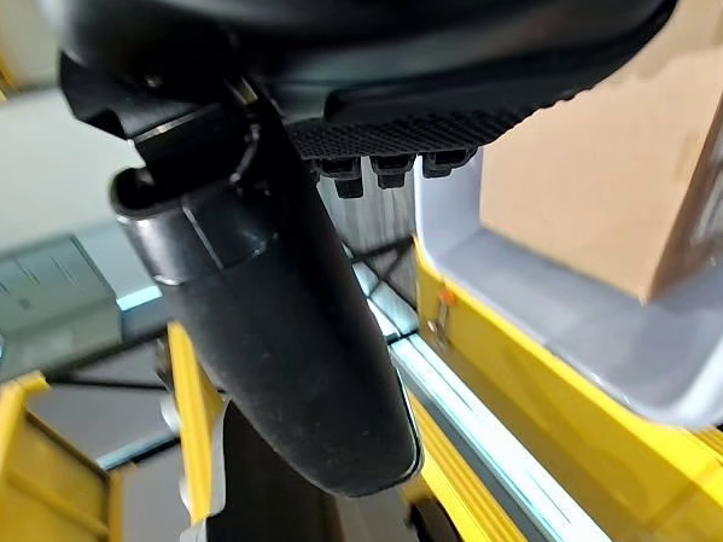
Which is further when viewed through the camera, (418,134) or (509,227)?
(509,227)

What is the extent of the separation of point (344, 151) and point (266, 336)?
0.152ft

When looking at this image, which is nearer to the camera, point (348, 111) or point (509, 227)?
point (348, 111)

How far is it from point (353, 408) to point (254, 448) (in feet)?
0.272

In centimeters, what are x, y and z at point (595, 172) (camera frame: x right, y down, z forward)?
(22.3, -9.4, 35.4)

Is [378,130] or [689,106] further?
[689,106]

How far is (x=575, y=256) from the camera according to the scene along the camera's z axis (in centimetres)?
40.7

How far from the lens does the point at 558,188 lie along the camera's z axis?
39.6 cm

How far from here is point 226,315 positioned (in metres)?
0.055

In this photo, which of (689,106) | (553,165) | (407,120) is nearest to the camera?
(407,120)

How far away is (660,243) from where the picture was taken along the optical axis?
0.327 meters

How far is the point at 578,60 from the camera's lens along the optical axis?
5.0 centimetres

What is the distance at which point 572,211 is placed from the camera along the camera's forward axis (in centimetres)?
39.1

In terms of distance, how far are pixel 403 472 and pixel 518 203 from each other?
16.87 inches

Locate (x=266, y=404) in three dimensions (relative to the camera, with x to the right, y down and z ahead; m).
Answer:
(-0.017, 0.024, 0.063)

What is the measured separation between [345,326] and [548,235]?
0.429 meters

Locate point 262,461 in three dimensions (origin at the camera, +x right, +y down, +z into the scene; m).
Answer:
(-0.036, 0.070, 0.130)

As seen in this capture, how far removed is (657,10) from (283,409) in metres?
0.079

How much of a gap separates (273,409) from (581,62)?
0.231 feet

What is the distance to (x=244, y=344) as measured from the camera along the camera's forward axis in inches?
2.25

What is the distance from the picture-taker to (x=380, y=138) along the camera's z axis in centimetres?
7.7

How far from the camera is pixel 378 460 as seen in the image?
0.074 metres

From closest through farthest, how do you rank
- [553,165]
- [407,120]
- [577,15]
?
1. [577,15]
2. [407,120]
3. [553,165]
